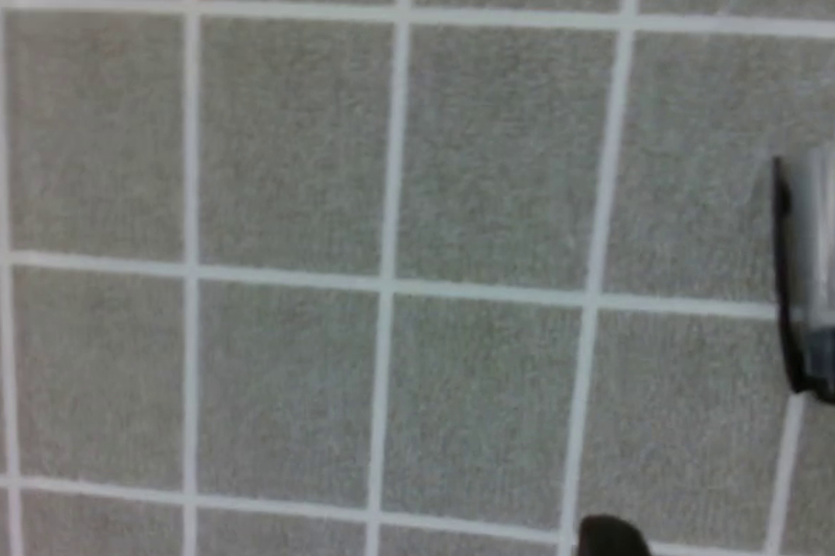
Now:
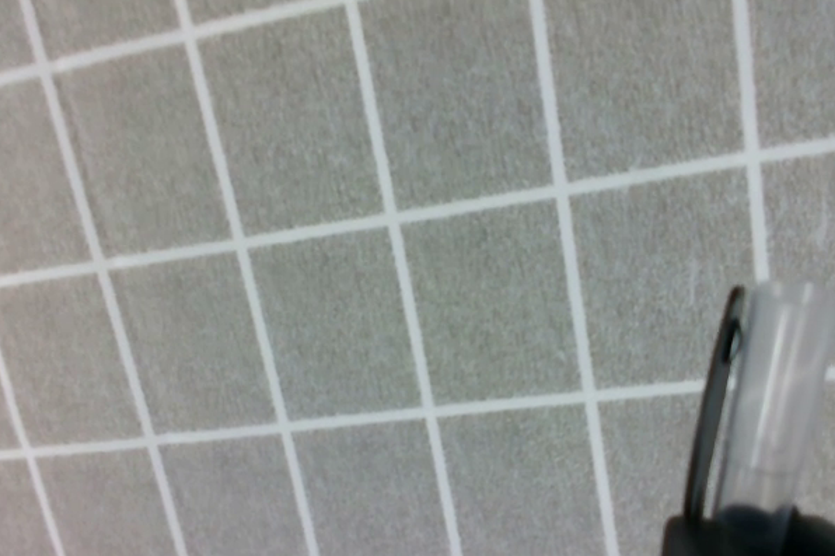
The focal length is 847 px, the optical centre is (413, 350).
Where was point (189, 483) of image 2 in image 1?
[40, 324]
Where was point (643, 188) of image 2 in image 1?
[728, 41]
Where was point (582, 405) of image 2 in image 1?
[579, 311]
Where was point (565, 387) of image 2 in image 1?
[564, 284]
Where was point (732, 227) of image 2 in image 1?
[818, 116]
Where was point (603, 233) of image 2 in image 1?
[661, 90]
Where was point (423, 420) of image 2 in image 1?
[374, 295]
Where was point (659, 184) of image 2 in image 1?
[745, 40]
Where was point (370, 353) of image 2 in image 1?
[325, 192]
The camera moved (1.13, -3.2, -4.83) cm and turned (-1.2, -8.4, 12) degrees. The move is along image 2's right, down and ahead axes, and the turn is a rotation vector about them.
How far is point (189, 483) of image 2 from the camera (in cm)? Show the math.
In image 1: (40, 324)
Lens distortion: small
With the camera's turn undone = (40, 324) rotated by (1.2, 8.4, -12) degrees = (180, 370)
Disparity in y = 370 - 483 = -113 px
Pixels from centre = 370 - 350 = 20 px
Depth = (focal length * move down - pixels from centre * move ahead) / disparity = (847 * (-3.2) - 20 * (-4.83)) / (-113) = (-2710.4 - (-96.6)) / (-113) = -2613.8 / (-113) = 23.1 cm
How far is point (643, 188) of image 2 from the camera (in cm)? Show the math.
In image 1: (728, 41)
Lens distortion: small
With the camera's turn undone = (728, 41) rotated by (1.2, 8.4, -12) degrees = (800, -76)
Disparity in y = -76 - 188 = -264 px
Pixels from centre = -76 - 350 = -426 px
Depth = (focal length * move down - pixels from centre * move ahead) / disparity = (847 * (-3.2) - (-426) * (-4.83)) / (-264) = (-2710.4 - 2057.58) / (-264) = -4767.98 / (-264) = 18.1 cm
